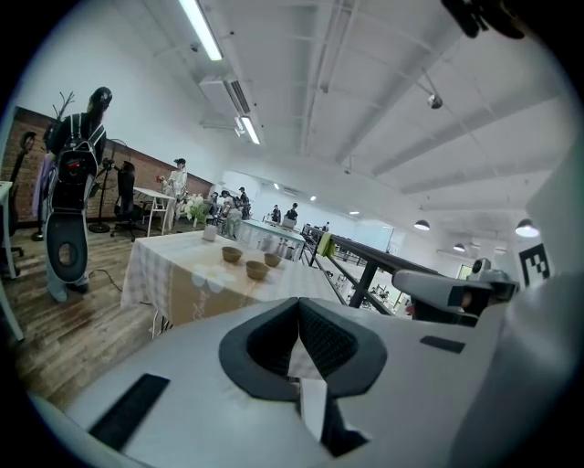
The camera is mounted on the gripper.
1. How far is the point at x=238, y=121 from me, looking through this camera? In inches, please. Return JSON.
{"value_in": 93.8}
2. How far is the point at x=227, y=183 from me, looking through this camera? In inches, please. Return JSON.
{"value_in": 181.0}
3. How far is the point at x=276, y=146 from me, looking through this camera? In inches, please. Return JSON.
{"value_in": 164.6}
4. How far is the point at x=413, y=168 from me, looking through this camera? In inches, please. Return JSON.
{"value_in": 114.5}
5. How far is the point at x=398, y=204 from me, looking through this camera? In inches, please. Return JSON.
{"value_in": 164.4}
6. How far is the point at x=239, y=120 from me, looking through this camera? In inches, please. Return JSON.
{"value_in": 92.5}
